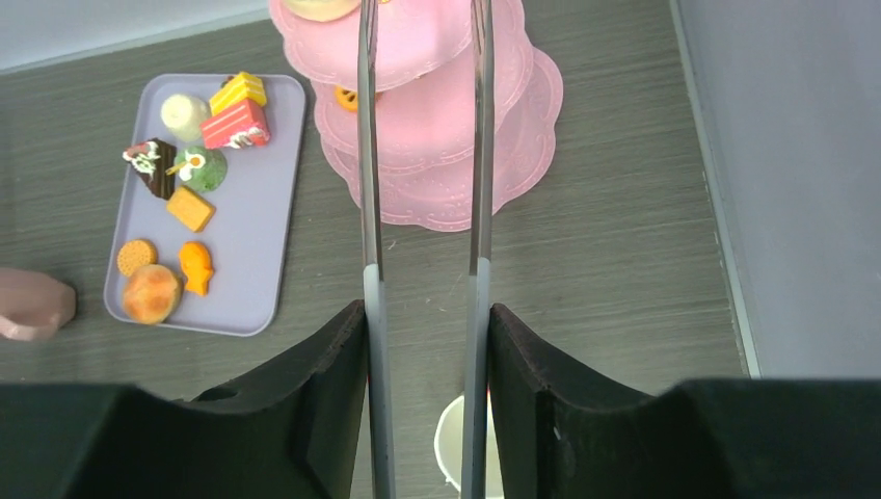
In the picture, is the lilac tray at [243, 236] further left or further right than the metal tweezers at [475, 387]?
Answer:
left
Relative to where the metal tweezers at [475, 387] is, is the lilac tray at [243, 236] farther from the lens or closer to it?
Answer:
farther
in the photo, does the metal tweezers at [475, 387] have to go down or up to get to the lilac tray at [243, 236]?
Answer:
up
